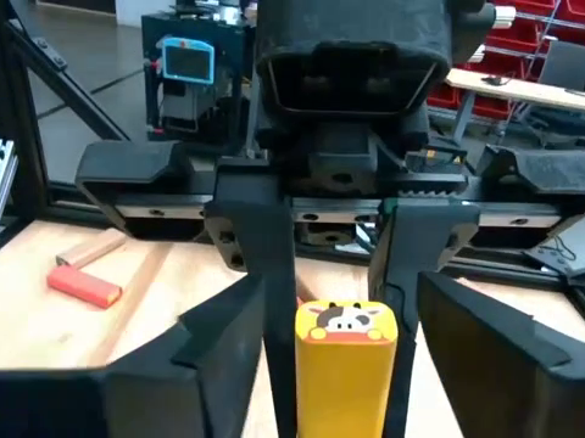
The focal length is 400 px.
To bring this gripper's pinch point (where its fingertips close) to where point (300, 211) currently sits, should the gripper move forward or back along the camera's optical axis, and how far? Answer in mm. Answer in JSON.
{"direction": "forward", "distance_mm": 41}

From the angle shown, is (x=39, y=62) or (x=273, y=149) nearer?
(x=273, y=149)

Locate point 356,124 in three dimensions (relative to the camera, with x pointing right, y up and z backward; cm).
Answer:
(2.2, 3.3, -13.5)

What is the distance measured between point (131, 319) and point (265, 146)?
1.032ft

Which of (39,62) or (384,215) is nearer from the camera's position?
(384,215)

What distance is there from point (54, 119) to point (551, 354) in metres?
3.433

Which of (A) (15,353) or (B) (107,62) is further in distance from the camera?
(B) (107,62)

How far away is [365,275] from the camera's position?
50.5 centimetres

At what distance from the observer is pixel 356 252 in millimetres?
521

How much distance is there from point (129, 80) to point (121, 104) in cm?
73.8

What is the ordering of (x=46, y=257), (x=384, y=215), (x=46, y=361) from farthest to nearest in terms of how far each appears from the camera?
(x=46, y=257) → (x=46, y=361) → (x=384, y=215)

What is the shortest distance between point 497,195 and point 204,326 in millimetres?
119

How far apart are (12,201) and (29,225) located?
0.115 feet

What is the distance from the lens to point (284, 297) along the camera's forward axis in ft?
0.418

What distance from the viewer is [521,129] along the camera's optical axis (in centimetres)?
367.8

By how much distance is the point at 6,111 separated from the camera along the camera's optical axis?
0.436m

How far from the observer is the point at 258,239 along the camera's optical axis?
13.2 cm

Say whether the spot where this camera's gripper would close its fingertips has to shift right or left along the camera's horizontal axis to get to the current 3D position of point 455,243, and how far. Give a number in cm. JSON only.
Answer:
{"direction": "right", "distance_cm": 4.2}

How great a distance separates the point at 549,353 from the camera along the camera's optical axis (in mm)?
62

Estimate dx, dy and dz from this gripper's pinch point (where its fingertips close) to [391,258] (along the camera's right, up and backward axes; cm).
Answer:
(1.9, 0.6, -2.0)

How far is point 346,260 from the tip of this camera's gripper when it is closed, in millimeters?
420

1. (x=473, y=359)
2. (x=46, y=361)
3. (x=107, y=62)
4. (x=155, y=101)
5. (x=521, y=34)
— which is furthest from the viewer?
(x=107, y=62)

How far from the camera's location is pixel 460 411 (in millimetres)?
80

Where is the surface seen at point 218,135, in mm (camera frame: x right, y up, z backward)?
(-515, 585, -2774)

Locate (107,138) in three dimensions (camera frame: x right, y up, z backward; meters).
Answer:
(-0.207, 0.091, -0.445)

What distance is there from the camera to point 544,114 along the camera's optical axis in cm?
335.1

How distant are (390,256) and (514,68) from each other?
14.141 feet
